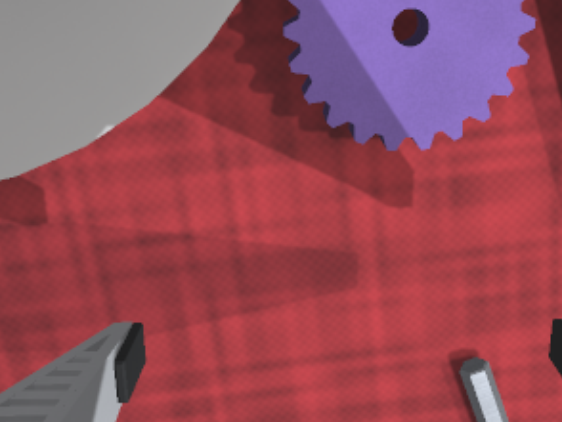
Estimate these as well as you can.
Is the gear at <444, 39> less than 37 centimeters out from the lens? Yep.
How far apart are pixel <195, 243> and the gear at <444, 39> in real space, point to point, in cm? 7.8 centimeters.
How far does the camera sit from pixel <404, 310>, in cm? 19.4 centimeters.
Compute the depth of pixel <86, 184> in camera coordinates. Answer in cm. 18.1 centimeters.
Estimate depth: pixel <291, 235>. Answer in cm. 18.7 centimeters.
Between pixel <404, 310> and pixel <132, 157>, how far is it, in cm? 8.0 centimeters.
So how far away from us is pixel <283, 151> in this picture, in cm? 18.0 centimeters.
